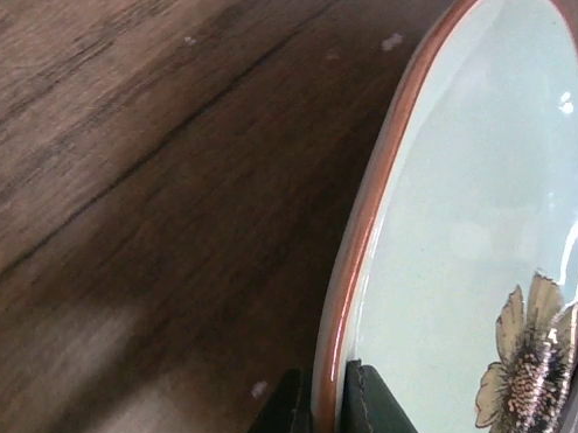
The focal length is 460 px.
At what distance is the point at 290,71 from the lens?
0.120 m

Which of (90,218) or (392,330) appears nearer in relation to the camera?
(90,218)

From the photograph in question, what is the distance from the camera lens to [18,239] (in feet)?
0.290

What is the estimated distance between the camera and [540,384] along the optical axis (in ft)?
0.613

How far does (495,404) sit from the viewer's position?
173 mm

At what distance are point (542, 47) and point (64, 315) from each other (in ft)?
0.486

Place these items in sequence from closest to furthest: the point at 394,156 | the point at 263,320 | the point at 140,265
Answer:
1. the point at 394,156
2. the point at 140,265
3. the point at 263,320

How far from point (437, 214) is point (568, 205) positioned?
9.3 cm

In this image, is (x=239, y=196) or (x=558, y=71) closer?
(x=239, y=196)

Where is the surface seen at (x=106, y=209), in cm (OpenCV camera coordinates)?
(-3.7, -0.1, 9.7)

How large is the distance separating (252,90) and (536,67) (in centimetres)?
9.2

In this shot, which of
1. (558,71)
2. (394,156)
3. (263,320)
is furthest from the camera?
(558,71)

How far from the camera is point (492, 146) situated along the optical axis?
14.4cm

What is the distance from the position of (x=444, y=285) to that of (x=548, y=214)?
7.6 cm

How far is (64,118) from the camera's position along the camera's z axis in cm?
9.1

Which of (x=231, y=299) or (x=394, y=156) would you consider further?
(x=231, y=299)

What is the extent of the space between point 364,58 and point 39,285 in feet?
0.335

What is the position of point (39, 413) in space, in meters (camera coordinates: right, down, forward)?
(-0.049, 0.039, 0.093)

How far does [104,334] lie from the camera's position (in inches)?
3.90

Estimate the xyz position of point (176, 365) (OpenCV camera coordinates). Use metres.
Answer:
(-0.026, 0.035, 0.110)

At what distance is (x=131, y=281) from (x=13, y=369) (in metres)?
0.026

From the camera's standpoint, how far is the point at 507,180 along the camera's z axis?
15.5 centimetres

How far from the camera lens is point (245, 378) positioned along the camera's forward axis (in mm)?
122
